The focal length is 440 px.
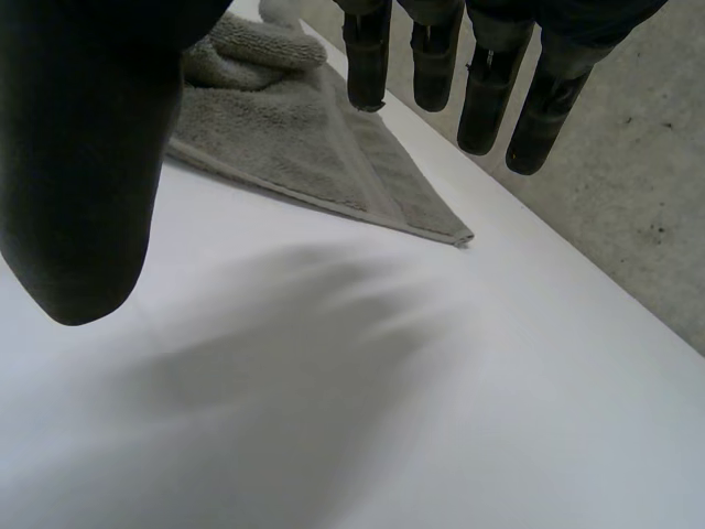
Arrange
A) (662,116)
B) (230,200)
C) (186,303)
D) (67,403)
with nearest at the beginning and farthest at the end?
(67,403)
(186,303)
(230,200)
(662,116)

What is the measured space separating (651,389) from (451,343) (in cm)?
21.8

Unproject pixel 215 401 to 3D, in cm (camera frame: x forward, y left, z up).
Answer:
(24.1, 7.4, -7.8)

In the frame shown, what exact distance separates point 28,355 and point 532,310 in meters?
0.388

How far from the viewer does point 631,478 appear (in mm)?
318

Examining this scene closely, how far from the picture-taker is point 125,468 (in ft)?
0.676

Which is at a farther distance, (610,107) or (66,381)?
(610,107)

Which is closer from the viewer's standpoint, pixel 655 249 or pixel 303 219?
pixel 303 219

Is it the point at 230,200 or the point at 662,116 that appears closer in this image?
the point at 230,200

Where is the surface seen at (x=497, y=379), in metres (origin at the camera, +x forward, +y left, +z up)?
(0.332, -0.114, -0.091)

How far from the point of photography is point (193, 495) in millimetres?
210

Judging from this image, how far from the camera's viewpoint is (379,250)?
0.377 metres

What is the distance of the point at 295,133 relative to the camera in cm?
42.8

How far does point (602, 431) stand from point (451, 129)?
1.511 feet

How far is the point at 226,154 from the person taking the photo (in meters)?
0.368

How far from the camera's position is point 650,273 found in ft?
1.672

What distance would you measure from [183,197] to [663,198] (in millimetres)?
515

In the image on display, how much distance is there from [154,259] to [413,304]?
19.5 cm

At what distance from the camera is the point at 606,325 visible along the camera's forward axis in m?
0.446

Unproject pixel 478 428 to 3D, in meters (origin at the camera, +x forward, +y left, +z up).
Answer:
(0.295, -0.089, -0.114)

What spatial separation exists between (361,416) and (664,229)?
1.456ft

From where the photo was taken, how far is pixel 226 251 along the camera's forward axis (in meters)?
0.311

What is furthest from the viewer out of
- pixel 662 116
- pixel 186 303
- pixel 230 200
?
pixel 662 116
